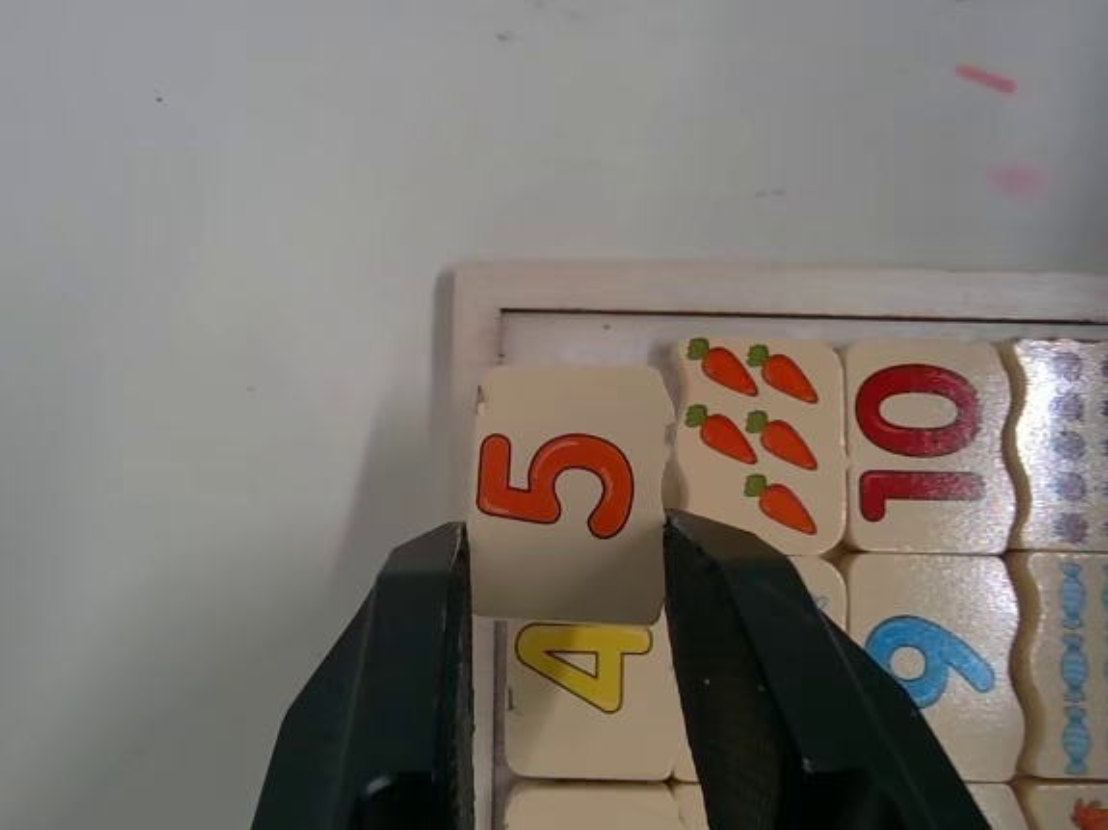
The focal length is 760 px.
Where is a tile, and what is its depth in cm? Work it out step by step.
Location: (931, 490)
Opposite edges: (930, 341), (930, 549)
Size in the image = 549 - 341 = 208 px
Physical size: about 3.4 cm
Depth = focal length * physical size / size in the image = 760 * 3.4 / 208 = 12.4 cm
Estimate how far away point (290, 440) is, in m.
0.126
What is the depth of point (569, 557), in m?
0.097
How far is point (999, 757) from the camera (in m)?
0.118
